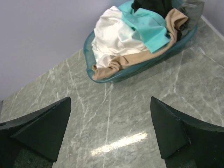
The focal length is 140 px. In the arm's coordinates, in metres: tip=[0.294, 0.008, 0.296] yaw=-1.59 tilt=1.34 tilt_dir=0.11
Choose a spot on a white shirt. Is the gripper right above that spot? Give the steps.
White shirt: at (115, 38)
Where the gripper would land: (163, 128)
Gap right in the picture ≈ -0.084 m
Gap up in the picture ≈ 0.257 m
Picture right, in the arm's axes = (cos(yaw), sin(yaw)) = (cos(-1.59), sin(-1.59)) = (-0.019, -1.000)
Picture up, in the arm's axes = (-sin(yaw), cos(yaw)) = (1.000, -0.019)
Move = gap right * picture right + gap up * picture up = -0.084 * (-0.019, -1.000) + 0.257 * (1.000, -0.019) = (0.259, 0.079) m
New position = tip + move = (0.294, 0.008) + (0.259, 0.079) = (0.553, 0.087) m
Length of the move = sqrt(0.259^2 + 0.079^2) = 0.271 m
Lined up (within 0.02 m)? 0.271 >= 0.02, so no
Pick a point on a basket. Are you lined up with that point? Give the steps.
Basket: at (105, 77)
Where the gripper would land: (163, 128)
Gap right in the picture ≈ -0.130 m
Gap up in the picture ≈ 0.143 m
Picture right, in the arm's axes = (cos(yaw), sin(yaw)) = (cos(-1.59), sin(-1.59)) = (-0.019, -1.000)
Picture up, in the arm's axes = (-sin(yaw), cos(yaw)) = (1.000, -0.019)
Move = gap right * picture right + gap up * picture up = -0.130 * (-0.019, -1.000) + 0.143 * (1.000, -0.019) = (0.145, 0.127) m
New position = tip + move = (0.294, 0.008) + (0.145, 0.127) = (0.439, 0.135) m
Length of the move = sqrt(0.145^2 + 0.127^2) = 0.193 m
Lined up (within 0.02 m)? 0.193 >= 0.02, so no
